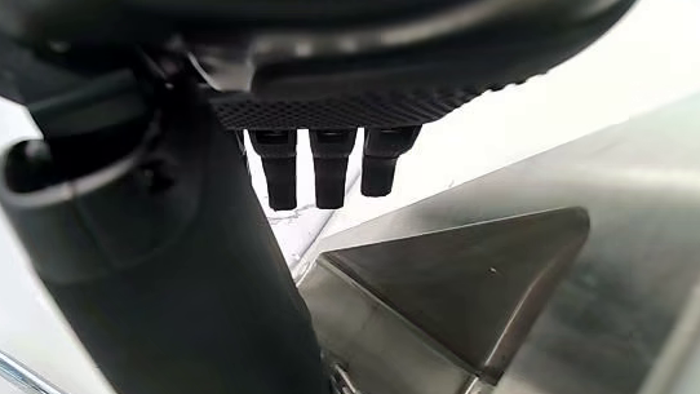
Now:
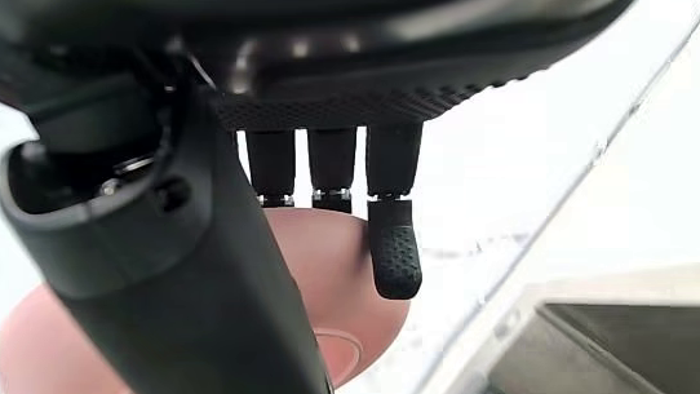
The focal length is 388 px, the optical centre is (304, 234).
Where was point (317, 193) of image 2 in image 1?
on the gripper
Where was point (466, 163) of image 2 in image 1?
hidden
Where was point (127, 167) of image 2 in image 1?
moved
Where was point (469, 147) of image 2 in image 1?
hidden
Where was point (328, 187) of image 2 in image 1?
on the gripper
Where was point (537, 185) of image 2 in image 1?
hidden
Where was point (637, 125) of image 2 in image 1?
hidden
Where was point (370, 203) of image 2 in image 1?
moved
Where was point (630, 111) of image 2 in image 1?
hidden
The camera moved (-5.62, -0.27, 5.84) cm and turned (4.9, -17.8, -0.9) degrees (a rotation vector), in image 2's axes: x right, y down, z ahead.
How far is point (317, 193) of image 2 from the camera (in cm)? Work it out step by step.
Same point in image 1: it moves with the camera, so can't triangulate
Estimated depth ~ 15.5 cm
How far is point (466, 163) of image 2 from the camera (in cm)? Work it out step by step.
Same point in image 1: hidden, so can't triangulate
Estimated depth ~ 45.3 cm
